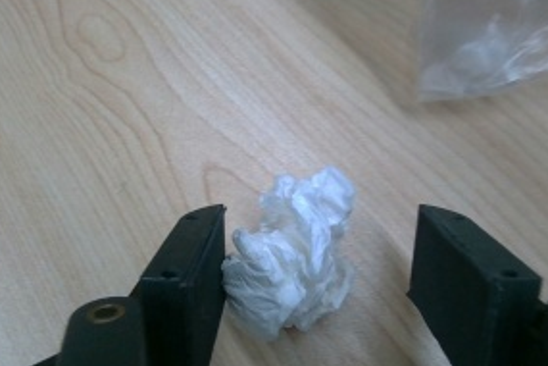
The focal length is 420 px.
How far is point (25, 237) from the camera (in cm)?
12.6
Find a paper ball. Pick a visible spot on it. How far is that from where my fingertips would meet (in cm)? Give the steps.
Where the fingertips would meet: at (318, 234), depth ≈ 11.2 cm
Paper ball: at (293, 255), depth ≈ 8.7 cm
Ahead = object depth - fingertip depth = 8.7 - 11.2 = -2.5 cm
Right of the fingertips ≈ -0.7 cm
Down from the fingertips ≈ 0.3 cm
Distance = √(ahead² + right² + down²) = √((-2.5)² + (-0.7)² + 0.3²) = 2.6 cm
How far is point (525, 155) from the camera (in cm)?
13.1
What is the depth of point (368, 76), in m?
0.142
